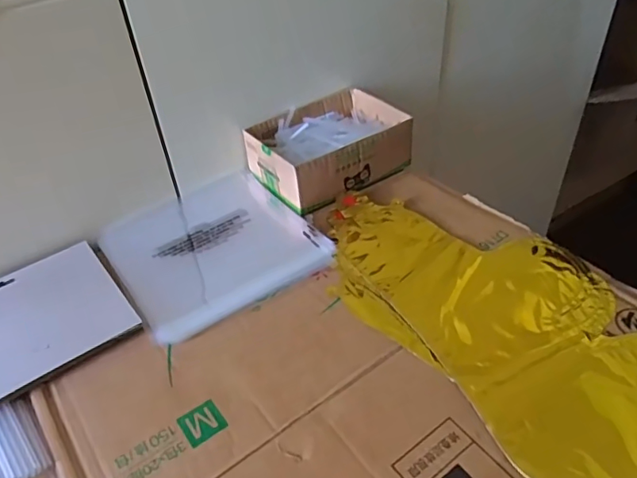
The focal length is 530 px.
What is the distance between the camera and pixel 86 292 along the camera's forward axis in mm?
549

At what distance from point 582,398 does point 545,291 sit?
118 mm

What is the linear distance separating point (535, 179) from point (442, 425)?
114.8cm

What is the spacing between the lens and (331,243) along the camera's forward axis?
1.950ft

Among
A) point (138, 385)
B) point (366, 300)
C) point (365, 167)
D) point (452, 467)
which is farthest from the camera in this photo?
point (365, 167)

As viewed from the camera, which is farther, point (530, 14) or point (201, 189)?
point (530, 14)

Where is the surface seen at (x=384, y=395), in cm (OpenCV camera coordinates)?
(5.6, 13.4, 45.0)

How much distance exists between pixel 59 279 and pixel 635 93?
1475mm

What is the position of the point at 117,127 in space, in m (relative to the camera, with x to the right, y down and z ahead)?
(-0.271, -0.150, 0.707)

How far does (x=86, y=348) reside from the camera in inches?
19.72

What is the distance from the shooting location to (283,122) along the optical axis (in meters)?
0.70

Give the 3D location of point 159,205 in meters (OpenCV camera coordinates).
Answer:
(-0.220, -0.046, 0.725)

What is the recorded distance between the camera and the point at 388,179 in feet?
2.28

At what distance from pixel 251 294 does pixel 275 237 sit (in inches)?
3.49

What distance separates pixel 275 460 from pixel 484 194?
1.29m

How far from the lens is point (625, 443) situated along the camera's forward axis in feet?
1.36

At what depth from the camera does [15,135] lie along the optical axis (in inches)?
25.15

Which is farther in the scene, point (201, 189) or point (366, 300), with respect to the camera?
point (201, 189)

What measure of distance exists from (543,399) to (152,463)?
0.32 metres

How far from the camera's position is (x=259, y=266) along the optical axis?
577mm

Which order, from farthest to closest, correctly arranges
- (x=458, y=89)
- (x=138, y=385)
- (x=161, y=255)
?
1. (x=458, y=89)
2. (x=161, y=255)
3. (x=138, y=385)

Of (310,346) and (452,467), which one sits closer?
(452,467)

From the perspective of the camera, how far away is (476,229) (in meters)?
0.61
